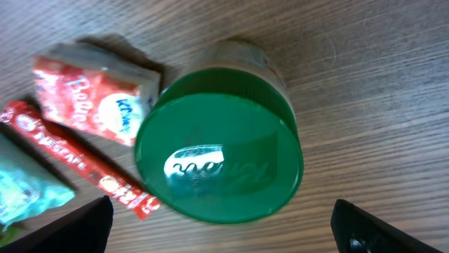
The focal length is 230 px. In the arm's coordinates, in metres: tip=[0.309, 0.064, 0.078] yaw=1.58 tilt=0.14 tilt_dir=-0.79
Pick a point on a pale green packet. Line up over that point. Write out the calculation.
Pale green packet: at (33, 192)
Going straight down, the gripper lands at: (223, 200)
Gap right in the picture ≈ -0.191 m
Gap up in the picture ≈ -0.088 m, ignoring height (the point only appears above the landing spot because of the viewpoint)
Picture right, in the arm's axes = (cos(yaw), sin(yaw)) = (cos(1.58), sin(1.58)) = (-0.009, 1.000)
Picture up, in the arm's axes = (-sin(yaw), cos(yaw)) = (-1.000, -0.009)
Move = gap right × picture right + gap up × picture up = -0.191 × (-0.009, 1.000) + (-0.088) × (-1.000, -0.009) = (0.090, -0.190) m
New position = tip + move = (0.309, 0.064) + (0.090, -0.190) = (0.399, -0.126) m
Distance to move = √(0.090² + (-0.190)²) = 0.210 m
Lined up already (within 0.02 m)? 0.210 ≥ 0.02, so no
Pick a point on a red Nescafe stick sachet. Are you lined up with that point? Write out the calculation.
Red Nescafe stick sachet: at (21, 116)
Going straight down, the gripper lands at: (223, 200)
Gap right in the picture ≈ -0.175 m
Gap up in the picture ≈ -0.009 m, ignoring height (the point only appears above the landing spot because of the viewpoint)
Picture right, in the arm's axes = (cos(yaw), sin(yaw)) = (cos(1.58), sin(1.58)) = (-0.009, 1.000)
Picture up, in the arm's axes = (-sin(yaw), cos(yaw)) = (-1.000, -0.009)
Move = gap right × picture right + gap up × picture up = -0.175 × (-0.009, 1.000) + (-0.009) × (-1.000, -0.009) = (0.011, -0.175) m
New position = tip + move = (0.309, 0.064) + (0.011, -0.175) = (0.320, -0.111) m
Distance to move = √(0.011² + (-0.175)²) = 0.175 m
Lined up (within 0.02 m)? 0.175 ≥ 0.02, so no
